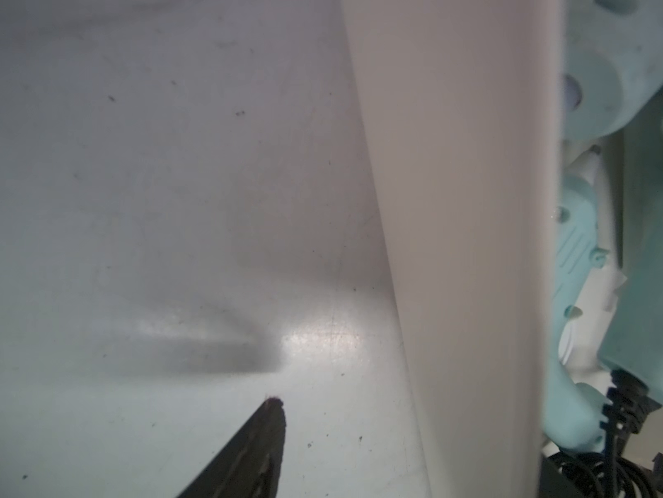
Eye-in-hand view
What is the depth value of the spot at pixel 242,414, in cm? Digits only.

11.5

I'd like the distance from the camera to the spot at pixel 200,155. Give it in cm. Digits only.

8.6

Depth to the spot at pixel 66,420, please. Give it in cm. Digits only.

10.1

Looking at this photo, is the spot at pixel 502,460 or the spot at pixel 147,471 farther from where the picture was taken?

spot at pixel 147,471

Determine the distance from the spot at pixel 147,471 to the spot at pixel 502,460. Give it in cm. Digits only.

12.3

which one is more distant the spot at pixel 569,164 or the spot at pixel 189,18

spot at pixel 569,164

